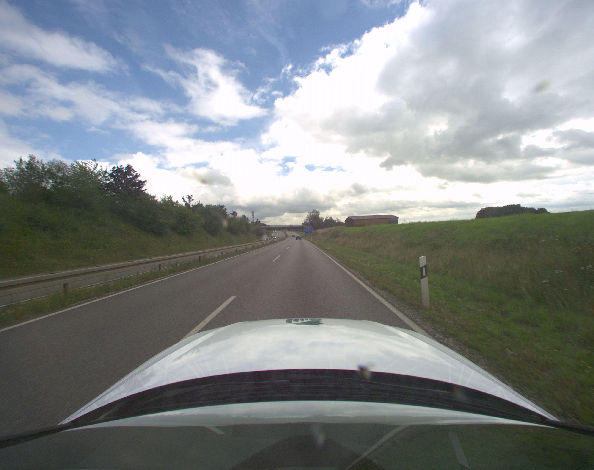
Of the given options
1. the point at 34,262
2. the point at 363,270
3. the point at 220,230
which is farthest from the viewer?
the point at 220,230

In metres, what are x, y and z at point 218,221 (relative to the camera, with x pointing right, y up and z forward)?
(-21.48, 3.20, 57.78)

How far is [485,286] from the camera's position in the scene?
6540 mm

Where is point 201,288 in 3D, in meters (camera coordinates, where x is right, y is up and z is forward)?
(-3.00, -1.64, 6.71)

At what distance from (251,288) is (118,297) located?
354 centimetres

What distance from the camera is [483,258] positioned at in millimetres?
8158

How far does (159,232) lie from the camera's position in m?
35.4

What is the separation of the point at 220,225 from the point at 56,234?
41474mm

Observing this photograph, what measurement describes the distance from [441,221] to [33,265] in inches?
1162

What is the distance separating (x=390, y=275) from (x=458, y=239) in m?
5.36

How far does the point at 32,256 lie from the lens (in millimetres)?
16947

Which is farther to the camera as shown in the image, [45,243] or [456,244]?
[45,243]

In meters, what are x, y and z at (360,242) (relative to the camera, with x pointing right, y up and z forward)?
(6.71, -0.94, 25.01)

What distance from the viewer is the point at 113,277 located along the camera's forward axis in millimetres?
8662

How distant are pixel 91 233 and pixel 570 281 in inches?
1370

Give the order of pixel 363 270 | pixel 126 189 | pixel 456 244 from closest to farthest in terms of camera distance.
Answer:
1. pixel 363 270
2. pixel 456 244
3. pixel 126 189

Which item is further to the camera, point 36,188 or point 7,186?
point 7,186

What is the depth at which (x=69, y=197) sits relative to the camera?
26.1 metres

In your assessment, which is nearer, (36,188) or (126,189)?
(36,188)

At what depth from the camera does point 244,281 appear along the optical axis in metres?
7.61

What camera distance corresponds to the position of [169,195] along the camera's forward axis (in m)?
47.5

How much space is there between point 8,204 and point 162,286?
27210mm

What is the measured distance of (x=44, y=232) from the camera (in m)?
20.1
